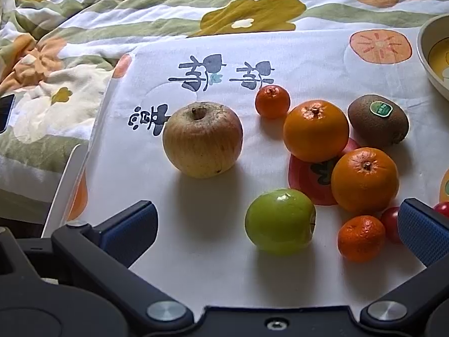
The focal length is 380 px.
Operator: What's the grasp width for the kiwi at pixel (379, 120)?
1. 10.4 centimeters
2. 49.3 centimeters
3. 22.7 centimeters
4. 4.8 centimeters
Robot: 4
Operator: Would the green apple at pixel (279, 222) make it through a 10 centimeters-wide passage?
1. No
2. Yes
Robot: 2
Operator: Range to the kiwi at pixel (379, 120)?
1. 34.4 centimeters
2. 15.7 centimeters
3. 23.2 centimeters
Robot: 1
